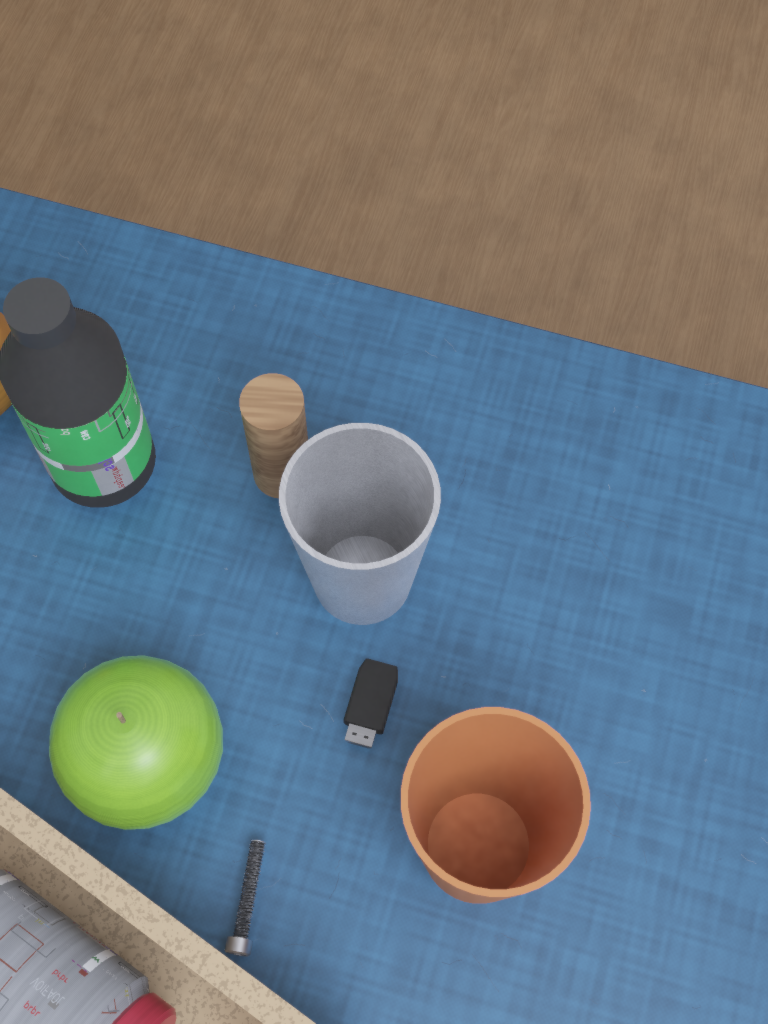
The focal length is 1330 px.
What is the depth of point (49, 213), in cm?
80.6
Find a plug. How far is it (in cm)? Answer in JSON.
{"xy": [370, 702], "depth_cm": 67.3}
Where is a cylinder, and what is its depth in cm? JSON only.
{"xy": [272, 427], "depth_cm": 65.6}
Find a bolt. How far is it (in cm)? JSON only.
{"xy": [246, 902], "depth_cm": 63.3}
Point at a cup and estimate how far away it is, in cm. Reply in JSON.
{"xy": [494, 804], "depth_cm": 65.8}
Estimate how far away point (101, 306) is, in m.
0.78
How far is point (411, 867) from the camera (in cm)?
64.9
